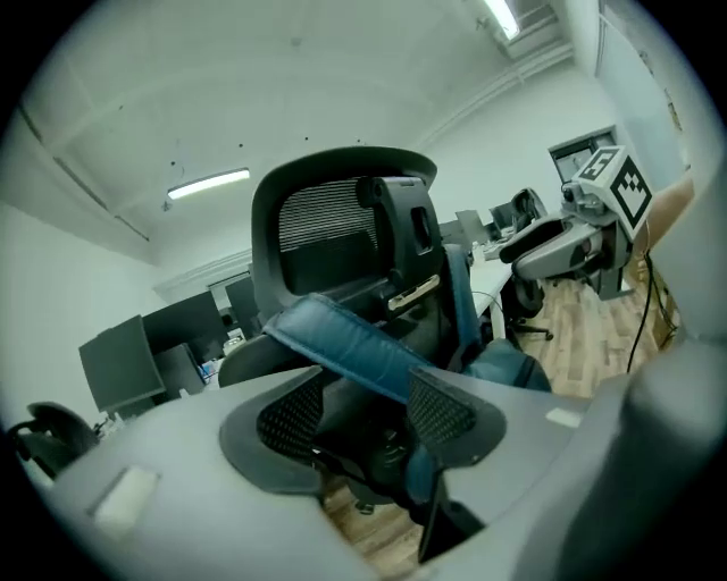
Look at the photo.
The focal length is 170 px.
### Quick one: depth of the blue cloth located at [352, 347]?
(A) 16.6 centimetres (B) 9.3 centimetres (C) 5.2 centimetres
A

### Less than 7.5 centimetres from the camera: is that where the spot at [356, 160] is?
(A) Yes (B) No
B

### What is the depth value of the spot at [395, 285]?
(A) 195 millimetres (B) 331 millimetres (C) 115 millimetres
A

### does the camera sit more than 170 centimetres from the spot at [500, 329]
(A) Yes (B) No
B

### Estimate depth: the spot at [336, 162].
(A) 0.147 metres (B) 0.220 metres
A

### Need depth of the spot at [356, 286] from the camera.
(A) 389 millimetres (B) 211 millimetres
B

